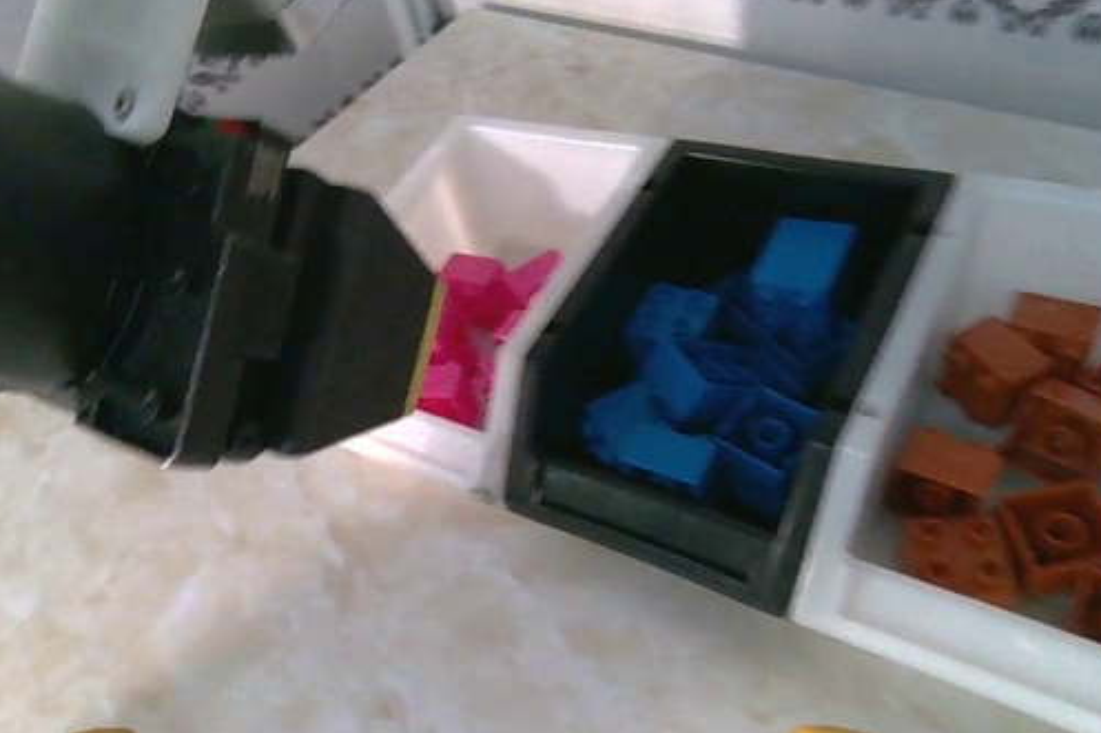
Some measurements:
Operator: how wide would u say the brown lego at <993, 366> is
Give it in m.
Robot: approx. 0.031 meters
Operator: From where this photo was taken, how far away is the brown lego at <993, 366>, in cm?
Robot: approx. 32.9 centimeters
